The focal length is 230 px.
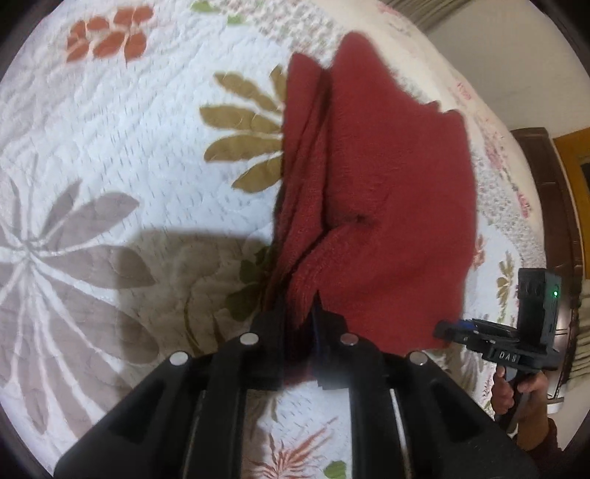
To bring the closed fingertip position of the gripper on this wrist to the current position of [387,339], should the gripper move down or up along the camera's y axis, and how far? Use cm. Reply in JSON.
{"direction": "down", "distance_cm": 4.6}

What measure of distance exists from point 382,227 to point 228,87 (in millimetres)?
161

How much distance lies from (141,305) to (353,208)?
140 millimetres

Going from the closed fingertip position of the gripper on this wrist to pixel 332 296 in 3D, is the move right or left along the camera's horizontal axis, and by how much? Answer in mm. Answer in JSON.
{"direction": "right", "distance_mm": 23}

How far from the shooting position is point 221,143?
13.5 cm

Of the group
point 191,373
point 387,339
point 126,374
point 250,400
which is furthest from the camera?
point 387,339

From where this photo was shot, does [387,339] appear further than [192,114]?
Yes

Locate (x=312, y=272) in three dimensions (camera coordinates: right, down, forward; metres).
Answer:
(0.009, 0.016, 0.122)

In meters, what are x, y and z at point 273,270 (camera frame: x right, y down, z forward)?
(-0.014, 0.017, 0.138)

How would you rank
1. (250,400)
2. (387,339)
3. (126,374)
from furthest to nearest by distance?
(387,339) > (250,400) > (126,374)

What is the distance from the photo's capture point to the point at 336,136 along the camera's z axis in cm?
15.3

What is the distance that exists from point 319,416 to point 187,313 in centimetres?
13.8

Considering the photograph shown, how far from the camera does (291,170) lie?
15.3 centimetres

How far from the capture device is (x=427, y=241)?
18.7cm

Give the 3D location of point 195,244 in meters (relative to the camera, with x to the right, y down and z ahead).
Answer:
(-0.057, 0.001, 0.121)

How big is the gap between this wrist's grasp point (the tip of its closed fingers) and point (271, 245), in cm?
3.8

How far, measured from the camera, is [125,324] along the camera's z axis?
0.297 ft

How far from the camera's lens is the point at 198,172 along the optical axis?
0.127 m

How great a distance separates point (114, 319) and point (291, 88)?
0.211 meters

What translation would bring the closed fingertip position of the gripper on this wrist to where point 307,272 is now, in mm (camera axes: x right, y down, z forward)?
(6, -19, -9)

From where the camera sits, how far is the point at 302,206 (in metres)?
0.138

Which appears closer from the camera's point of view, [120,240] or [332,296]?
[120,240]

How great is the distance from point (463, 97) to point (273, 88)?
843 millimetres

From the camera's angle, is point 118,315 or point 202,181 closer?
point 118,315

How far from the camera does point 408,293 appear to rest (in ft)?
0.581

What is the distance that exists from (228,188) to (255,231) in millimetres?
32

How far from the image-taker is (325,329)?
87 mm
